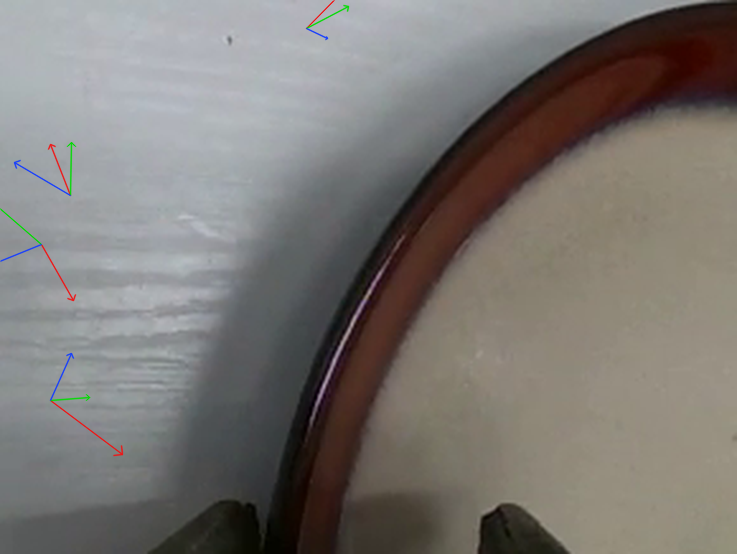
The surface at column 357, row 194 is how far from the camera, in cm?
15.4 cm
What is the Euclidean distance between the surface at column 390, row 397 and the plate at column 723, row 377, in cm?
7.3 cm
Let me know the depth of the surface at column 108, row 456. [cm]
13.4 cm
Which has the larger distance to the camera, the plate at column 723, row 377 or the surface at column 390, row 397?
the plate at column 723, row 377
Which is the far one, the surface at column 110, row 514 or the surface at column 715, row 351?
the surface at column 715, row 351
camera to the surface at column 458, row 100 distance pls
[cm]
16.4 cm
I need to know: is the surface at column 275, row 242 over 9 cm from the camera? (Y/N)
Y
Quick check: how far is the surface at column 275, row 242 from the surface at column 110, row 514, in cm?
4.5 cm
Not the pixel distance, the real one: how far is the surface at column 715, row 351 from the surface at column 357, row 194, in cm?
7.8 cm
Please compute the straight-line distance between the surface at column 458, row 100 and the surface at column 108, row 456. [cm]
7.8 cm
